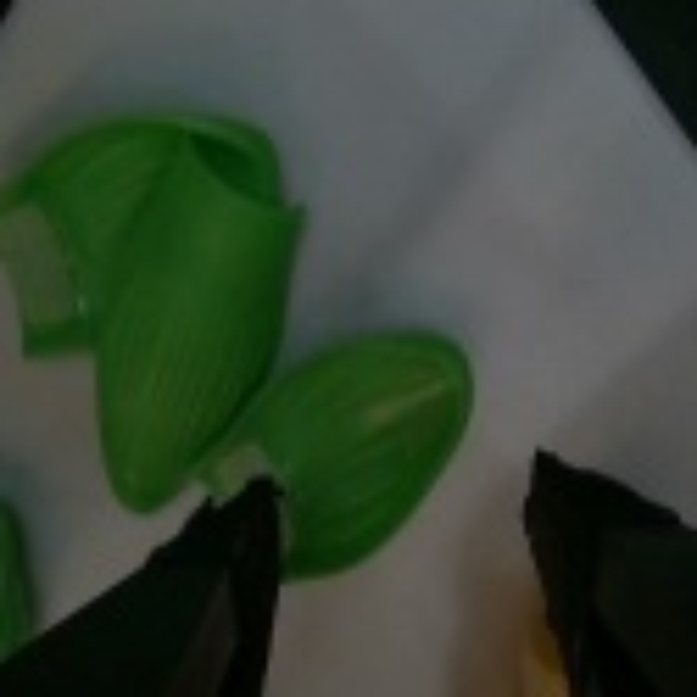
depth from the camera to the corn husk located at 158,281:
16 centimetres
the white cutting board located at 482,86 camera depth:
17 centimetres
